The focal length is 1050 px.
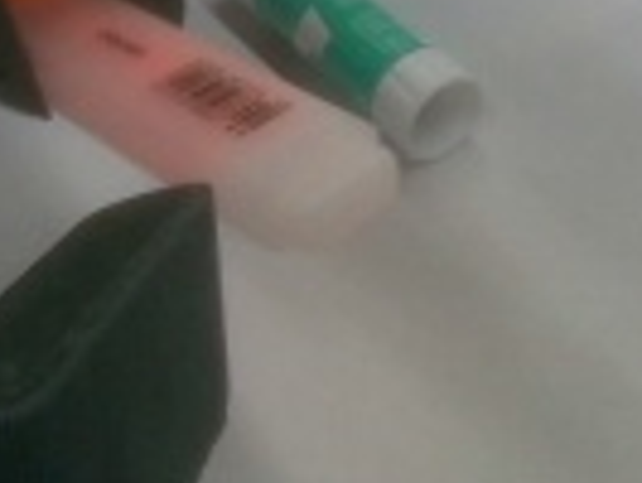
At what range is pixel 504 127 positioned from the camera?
274 mm

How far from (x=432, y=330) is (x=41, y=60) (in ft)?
0.33

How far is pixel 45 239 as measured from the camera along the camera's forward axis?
0.26 m

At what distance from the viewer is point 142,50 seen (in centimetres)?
17.8

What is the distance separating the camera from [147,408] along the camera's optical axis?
8.3 centimetres

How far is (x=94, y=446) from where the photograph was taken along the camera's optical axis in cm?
7.5

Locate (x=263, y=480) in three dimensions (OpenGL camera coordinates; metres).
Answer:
(-0.010, -0.047, -0.217)

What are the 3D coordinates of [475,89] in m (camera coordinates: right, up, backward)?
(0.039, 0.038, -0.259)

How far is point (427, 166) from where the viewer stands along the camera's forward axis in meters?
0.27

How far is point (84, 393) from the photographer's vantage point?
7.3 cm

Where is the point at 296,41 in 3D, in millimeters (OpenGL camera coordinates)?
(-5, 54, -283)

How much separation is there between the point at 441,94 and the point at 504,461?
0.09 m

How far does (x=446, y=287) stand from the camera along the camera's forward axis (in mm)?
243

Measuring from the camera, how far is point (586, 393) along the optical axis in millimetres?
221
